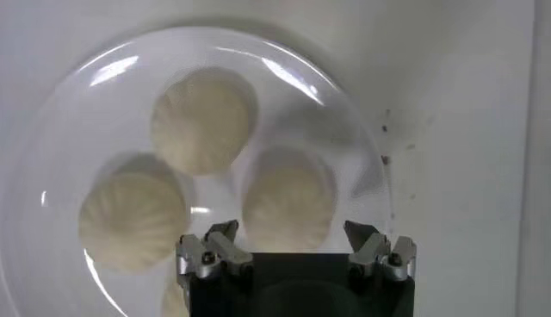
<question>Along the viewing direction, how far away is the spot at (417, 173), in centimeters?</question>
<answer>26.6 cm</answer>
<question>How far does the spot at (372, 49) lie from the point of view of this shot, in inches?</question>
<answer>10.2 in</answer>
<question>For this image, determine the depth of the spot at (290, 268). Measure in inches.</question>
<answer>6.0 in</answer>
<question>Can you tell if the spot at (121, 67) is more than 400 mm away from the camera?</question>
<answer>No</answer>
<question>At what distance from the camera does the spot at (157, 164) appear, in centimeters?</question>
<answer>24.2 cm</answer>
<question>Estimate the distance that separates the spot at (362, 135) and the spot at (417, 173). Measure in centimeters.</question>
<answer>6.8 cm</answer>
